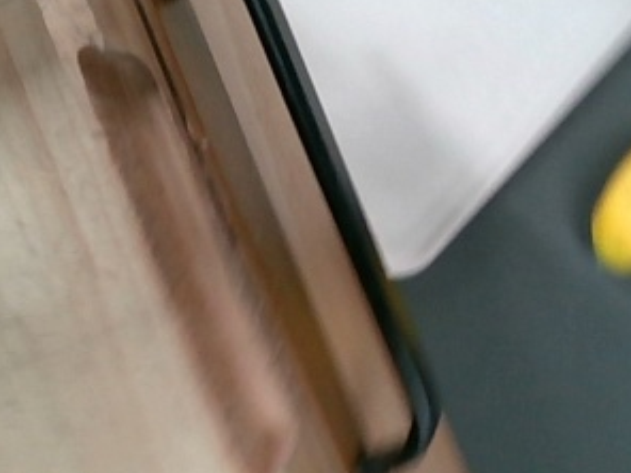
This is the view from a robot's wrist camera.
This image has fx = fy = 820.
Find which of point [403, 184] and point [197, 58] lies farther from the camera.
(A) point [197, 58]
(B) point [403, 184]
(B)
Say the depth of point [265, 30].
(A) 424mm
(B) 204mm
(B)
how far between point [403, 184] and point [265, 30]
(A) 304mm
(B) 177mm
(A)
Looking at this photo, is point [561, 7] farther from the camera than point [282, 335]?
(A) No
(B) Yes
(B)
What's the distance from my viewpoint to point [403, 226]?
(A) 505mm
(B) 284mm
(C) 159mm
(A)
Give the 3D distance separating point [282, 335] and point [403, 226].
(A) 183mm
(B) 310mm
(B)
Camera-to-point [11, 435] range?
(A) 355mm
(B) 1466mm
(C) 721mm
(A)
